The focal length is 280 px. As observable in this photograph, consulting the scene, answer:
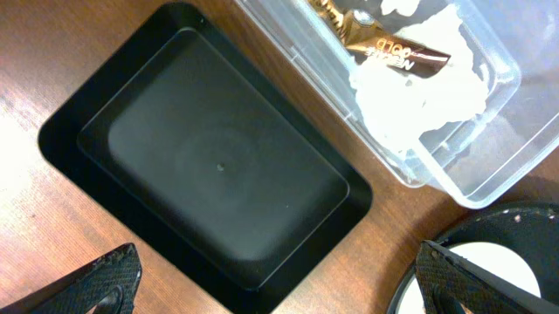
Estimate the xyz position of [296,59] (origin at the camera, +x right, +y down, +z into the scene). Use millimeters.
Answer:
(17, -103, 296)

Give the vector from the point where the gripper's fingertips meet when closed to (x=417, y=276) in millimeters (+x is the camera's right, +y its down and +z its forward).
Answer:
(48, 7, 0)

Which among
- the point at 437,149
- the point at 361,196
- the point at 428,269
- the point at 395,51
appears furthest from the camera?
the point at 437,149

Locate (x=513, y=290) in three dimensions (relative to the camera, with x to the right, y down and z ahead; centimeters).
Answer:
(5.1, 2.9, 6.2)

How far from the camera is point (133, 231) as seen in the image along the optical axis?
0.257 metres

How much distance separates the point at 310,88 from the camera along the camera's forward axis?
305mm

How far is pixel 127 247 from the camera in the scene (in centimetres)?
8.8

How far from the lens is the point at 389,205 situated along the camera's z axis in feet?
1.087

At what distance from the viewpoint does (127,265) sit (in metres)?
0.088

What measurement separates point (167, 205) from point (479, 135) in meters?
0.356

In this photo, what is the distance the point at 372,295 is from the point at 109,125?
0.350 meters

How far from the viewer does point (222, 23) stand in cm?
28.7

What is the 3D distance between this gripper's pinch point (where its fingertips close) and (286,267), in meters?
0.235

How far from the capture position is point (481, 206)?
0.229 m

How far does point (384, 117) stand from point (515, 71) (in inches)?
8.23

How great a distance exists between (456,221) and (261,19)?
326 mm

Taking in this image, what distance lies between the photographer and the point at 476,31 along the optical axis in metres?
0.312

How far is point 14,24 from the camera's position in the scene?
0.264m

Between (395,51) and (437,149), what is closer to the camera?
(395,51)

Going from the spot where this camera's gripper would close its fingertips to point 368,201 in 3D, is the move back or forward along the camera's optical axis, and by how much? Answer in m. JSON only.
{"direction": "forward", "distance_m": 0.195}

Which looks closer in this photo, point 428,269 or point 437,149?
point 428,269

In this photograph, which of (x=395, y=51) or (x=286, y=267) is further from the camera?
(x=286, y=267)

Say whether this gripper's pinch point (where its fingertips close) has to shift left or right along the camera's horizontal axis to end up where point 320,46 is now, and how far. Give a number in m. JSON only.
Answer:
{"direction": "right", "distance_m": 0.033}

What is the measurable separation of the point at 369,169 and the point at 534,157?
0.142m

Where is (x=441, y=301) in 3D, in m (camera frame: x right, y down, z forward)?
(0.048, 0.042, 0.083)

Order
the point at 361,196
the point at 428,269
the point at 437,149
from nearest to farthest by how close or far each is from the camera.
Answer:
the point at 428,269 → the point at 361,196 → the point at 437,149

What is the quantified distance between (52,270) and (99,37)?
24.2 centimetres
